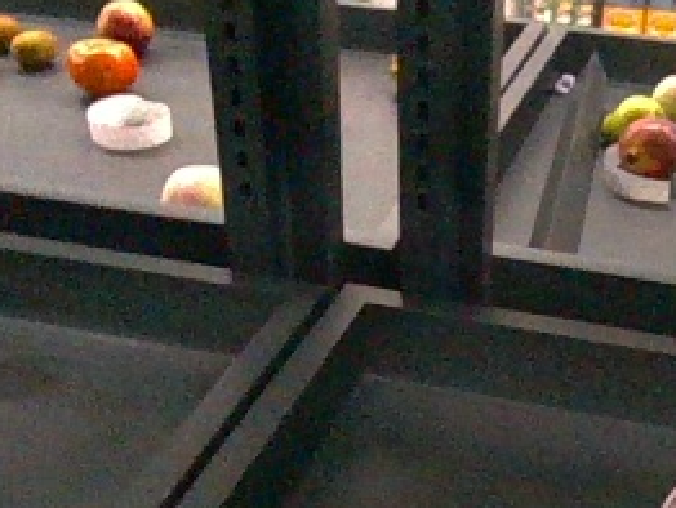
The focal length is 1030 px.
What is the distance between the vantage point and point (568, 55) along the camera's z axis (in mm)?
1593

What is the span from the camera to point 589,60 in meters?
1.567

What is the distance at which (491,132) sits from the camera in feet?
2.637

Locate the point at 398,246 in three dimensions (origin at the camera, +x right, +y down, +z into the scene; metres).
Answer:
(0.051, -0.006, 0.848)

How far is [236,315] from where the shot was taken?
2.887ft

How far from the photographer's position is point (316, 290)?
0.871 m

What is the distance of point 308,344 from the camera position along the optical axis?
803mm

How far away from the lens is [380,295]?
2.828ft

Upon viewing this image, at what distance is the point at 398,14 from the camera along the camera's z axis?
2.513ft

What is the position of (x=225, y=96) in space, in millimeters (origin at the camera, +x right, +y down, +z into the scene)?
(-82, -118, 827)

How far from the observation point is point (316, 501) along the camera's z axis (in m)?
0.731
